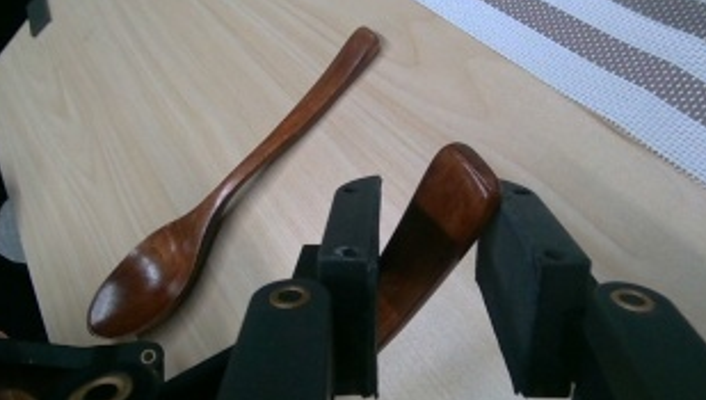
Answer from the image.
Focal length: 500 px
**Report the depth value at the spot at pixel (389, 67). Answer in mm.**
211 millimeters.

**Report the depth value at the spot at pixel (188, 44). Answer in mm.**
292 millimeters.

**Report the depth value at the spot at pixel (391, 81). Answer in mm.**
208 millimeters.

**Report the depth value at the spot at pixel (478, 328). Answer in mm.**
162 millimeters.

